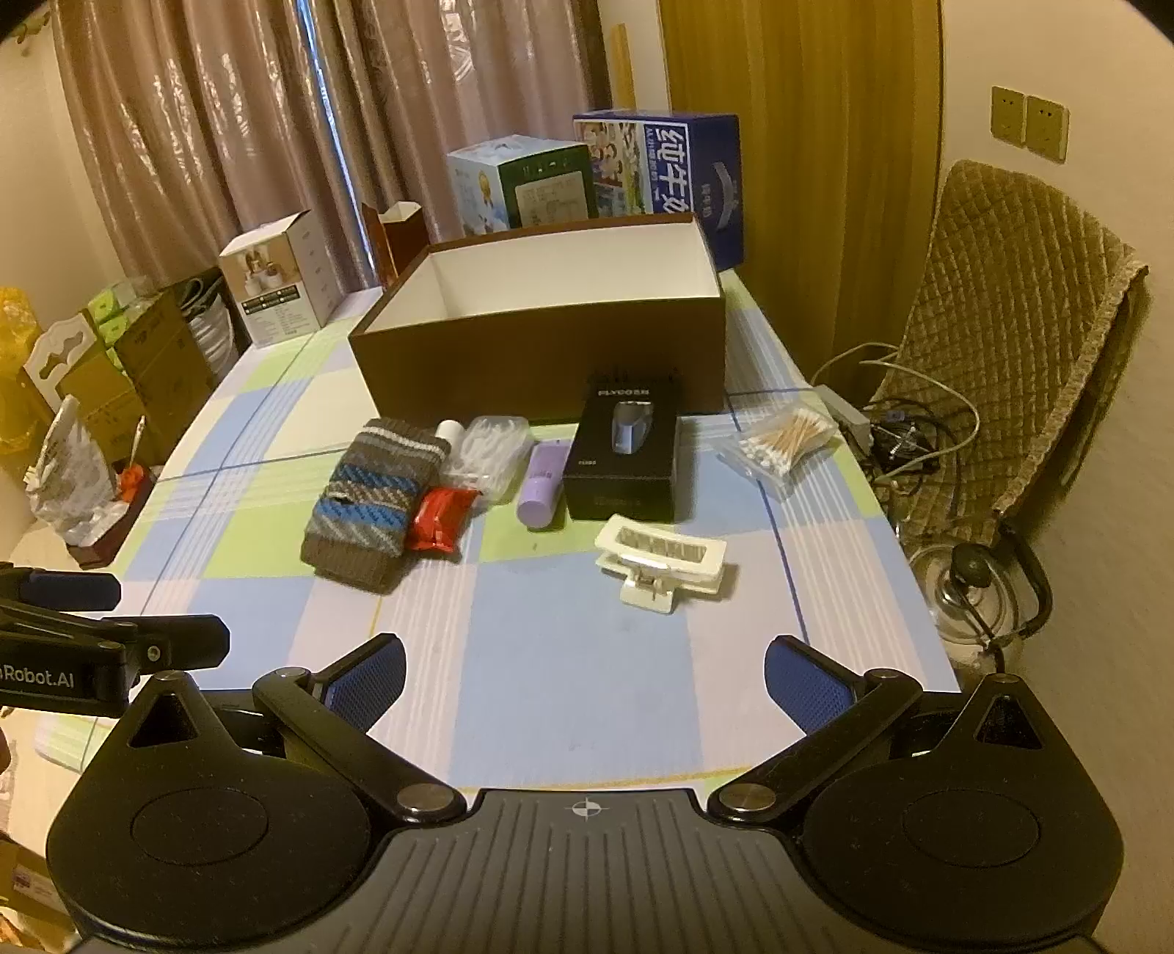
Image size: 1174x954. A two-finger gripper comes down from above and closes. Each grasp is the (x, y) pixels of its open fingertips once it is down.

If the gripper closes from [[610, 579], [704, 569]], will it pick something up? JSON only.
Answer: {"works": false, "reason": "finger_hits_object"}

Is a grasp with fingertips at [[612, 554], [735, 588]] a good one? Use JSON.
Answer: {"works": false, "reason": "finger_hits_object"}

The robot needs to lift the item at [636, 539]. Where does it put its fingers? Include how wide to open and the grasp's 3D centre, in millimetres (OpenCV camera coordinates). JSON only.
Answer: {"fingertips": [[609, 589], [732, 553]], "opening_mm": 89, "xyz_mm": [58, 42, 368]}

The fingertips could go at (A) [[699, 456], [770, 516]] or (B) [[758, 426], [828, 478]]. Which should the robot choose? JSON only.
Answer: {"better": "B", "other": "misses"}

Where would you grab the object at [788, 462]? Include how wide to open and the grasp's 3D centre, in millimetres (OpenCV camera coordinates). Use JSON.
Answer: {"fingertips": [[742, 424], [817, 467]], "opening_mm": 81, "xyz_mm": [162, -54, 444]}

